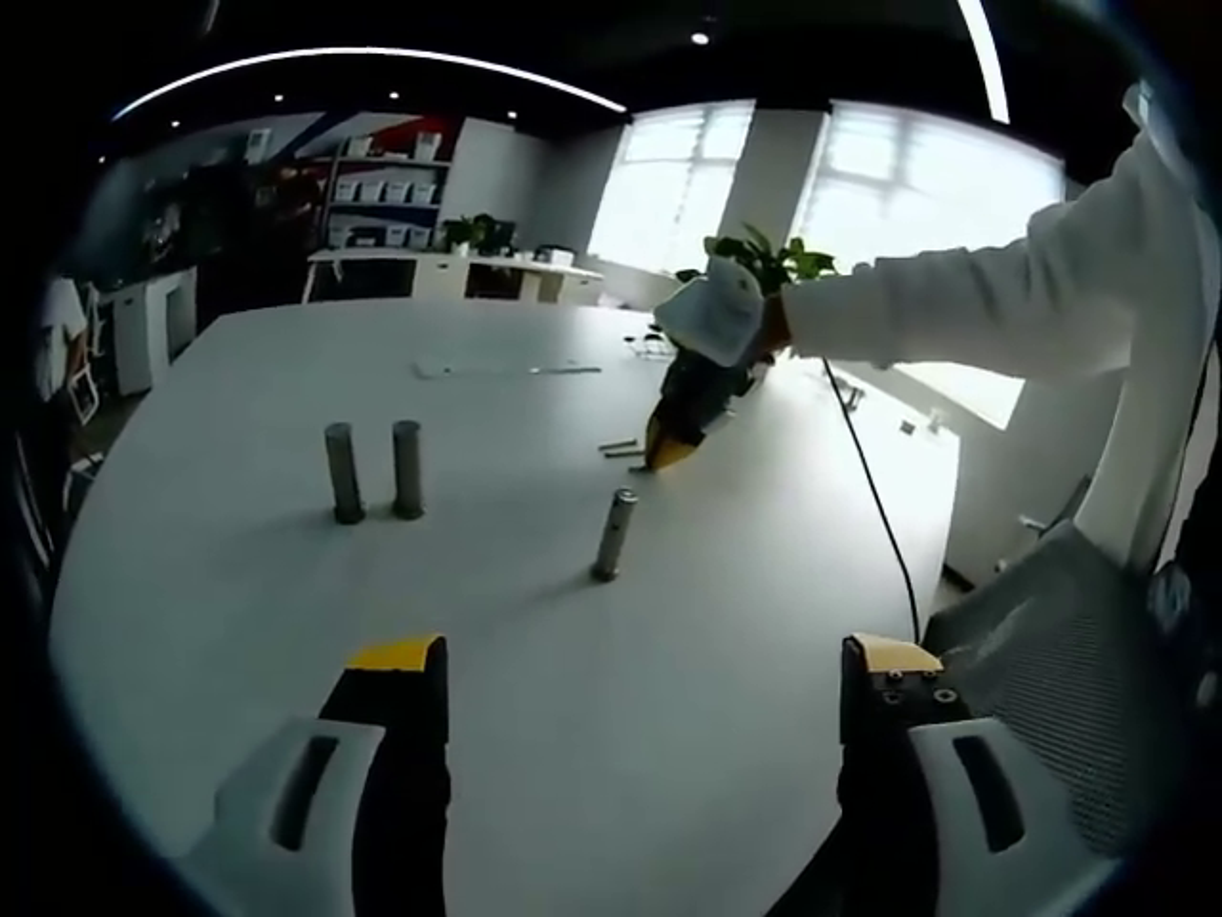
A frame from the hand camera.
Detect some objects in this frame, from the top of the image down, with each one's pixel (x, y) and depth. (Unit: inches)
1. white storage bin: [369, 191], 122.6 in
2. white storage bin: [422, 193], 140.8 in
3. green potted plant: [463, 234], 103.6 in
4. white cabinet: [442, 277], 93.5 in
5. metal cylinder: [407, 493], 9.4 in
6. metal cylinder: [348, 509], 8.6 in
7. metal cylinder: [613, 535], 9.3 in

